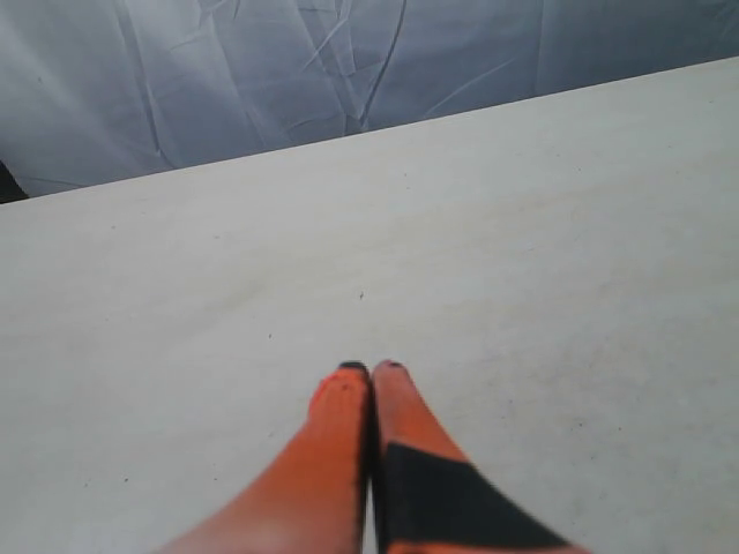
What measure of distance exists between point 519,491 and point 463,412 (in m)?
0.063

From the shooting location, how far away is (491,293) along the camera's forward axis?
0.477m

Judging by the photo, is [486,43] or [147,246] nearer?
[147,246]

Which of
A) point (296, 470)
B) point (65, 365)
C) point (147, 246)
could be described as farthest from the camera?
point (147, 246)

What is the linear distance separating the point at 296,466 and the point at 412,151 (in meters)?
0.560

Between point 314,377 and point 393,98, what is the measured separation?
45.9 centimetres

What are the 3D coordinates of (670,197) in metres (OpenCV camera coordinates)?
(0.279, -0.049, 0.529)

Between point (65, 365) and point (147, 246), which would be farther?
point (147, 246)

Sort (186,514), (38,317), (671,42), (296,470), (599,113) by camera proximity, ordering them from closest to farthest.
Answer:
(296,470), (186,514), (38,317), (599,113), (671,42)

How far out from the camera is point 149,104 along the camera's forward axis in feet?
2.345

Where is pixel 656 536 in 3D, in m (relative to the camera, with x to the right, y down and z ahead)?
(0.173, 0.170, 0.343)

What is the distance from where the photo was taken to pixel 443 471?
7.7cm

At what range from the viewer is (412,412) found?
0.306 feet

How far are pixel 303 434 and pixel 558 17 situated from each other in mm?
759

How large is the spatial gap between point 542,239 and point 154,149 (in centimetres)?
51.5

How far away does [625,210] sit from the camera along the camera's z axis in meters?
0.524

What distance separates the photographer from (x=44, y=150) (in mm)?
721

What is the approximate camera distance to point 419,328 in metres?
0.462

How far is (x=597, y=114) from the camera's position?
625mm

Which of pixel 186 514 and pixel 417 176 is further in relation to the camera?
pixel 417 176

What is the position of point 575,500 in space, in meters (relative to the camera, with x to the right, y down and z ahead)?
(0.131, 0.157, 0.362)

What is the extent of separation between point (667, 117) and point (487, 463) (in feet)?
1.424

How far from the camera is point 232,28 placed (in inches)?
26.64
